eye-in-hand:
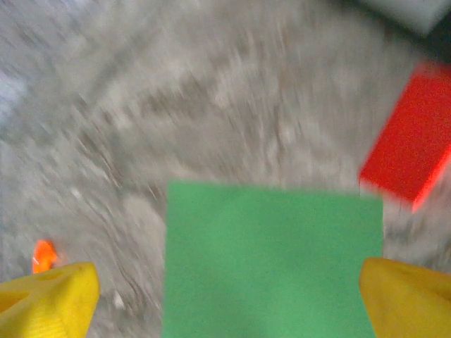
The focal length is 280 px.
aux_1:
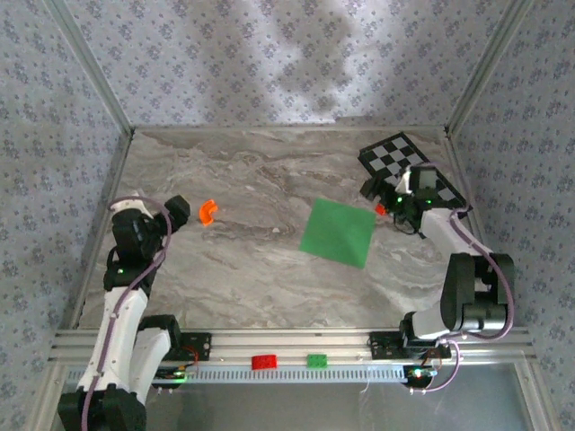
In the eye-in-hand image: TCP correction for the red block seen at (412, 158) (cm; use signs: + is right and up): 8.6, 2.2
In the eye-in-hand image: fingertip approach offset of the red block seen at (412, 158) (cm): 4.8
